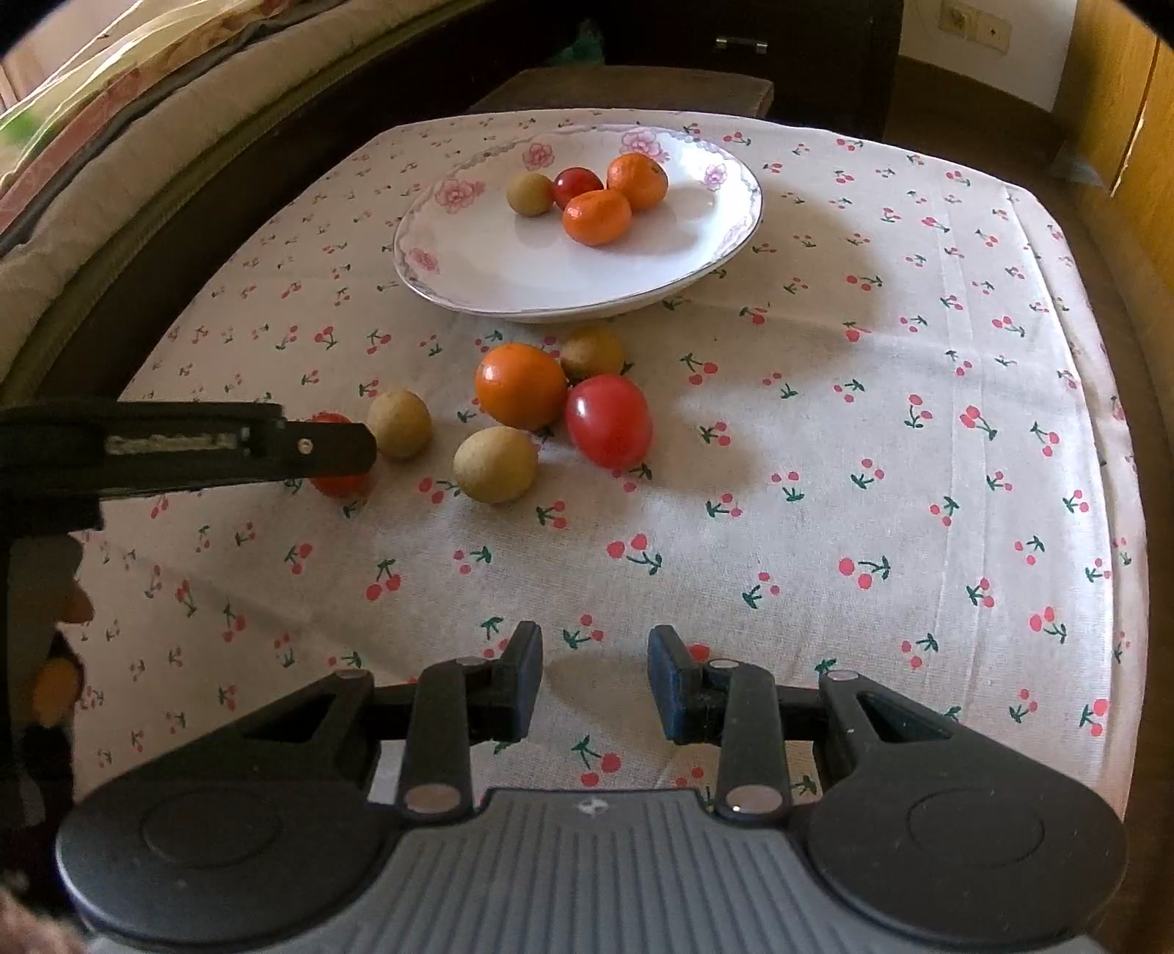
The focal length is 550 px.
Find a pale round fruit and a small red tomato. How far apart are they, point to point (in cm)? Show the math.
Pale round fruit: at (495, 465), depth ≈ 18.7 cm
Small red tomato: at (609, 422), depth ≈ 18.7 cm
Difference in the image plane ≈ 4.2 cm
Depth difference = 18.7 - 18.7 = 0.0 cm
Distance = √(difference in the image plane² + depth difference²) = √(4.2² + 0.0²) = 4.2 cm
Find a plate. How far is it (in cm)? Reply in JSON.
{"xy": [462, 246], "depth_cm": 26.7}
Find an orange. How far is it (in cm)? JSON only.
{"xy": [596, 216], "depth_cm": 24.0}
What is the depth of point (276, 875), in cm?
3.8
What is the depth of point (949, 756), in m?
0.057
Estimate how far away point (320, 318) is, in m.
0.272
